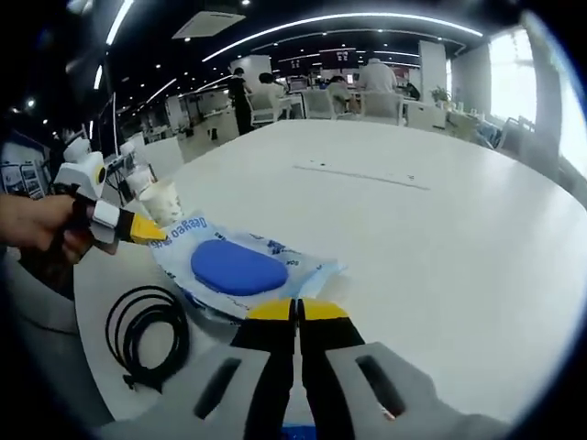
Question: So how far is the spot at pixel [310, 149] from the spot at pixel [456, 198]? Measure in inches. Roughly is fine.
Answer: Somewhere around 16in.

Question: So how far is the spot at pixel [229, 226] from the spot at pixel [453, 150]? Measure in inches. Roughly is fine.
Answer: Somewhere around 28in.

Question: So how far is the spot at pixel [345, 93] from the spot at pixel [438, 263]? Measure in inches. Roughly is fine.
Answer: Somewhere around 100in.

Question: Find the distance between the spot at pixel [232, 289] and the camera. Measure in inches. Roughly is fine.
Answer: 6in, roughly.

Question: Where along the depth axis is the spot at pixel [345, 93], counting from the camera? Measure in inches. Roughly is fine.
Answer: I'd estimate 81in.

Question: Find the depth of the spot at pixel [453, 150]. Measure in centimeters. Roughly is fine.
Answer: Looks like 47cm.

